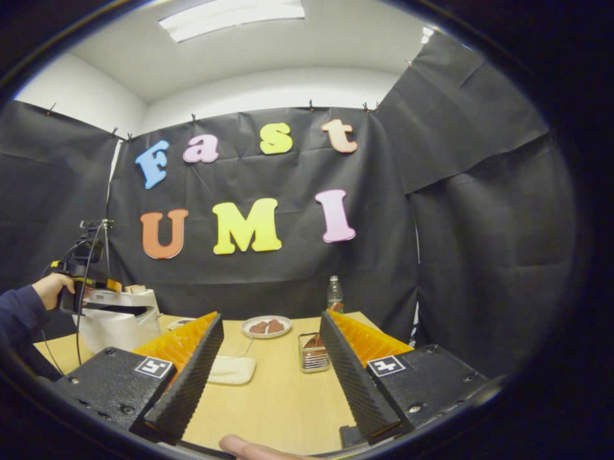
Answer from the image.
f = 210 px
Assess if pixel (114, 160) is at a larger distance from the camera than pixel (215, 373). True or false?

True

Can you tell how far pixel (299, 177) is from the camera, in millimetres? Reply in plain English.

Close to 1119 millimeters.

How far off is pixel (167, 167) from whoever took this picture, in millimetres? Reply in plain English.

It's about 989 millimeters away.

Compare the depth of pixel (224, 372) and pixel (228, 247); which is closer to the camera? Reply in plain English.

Closer: pixel (224, 372)

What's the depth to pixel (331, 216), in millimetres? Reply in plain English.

That's 1057 millimeters.

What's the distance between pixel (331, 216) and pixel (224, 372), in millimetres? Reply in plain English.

roughly 907 millimeters

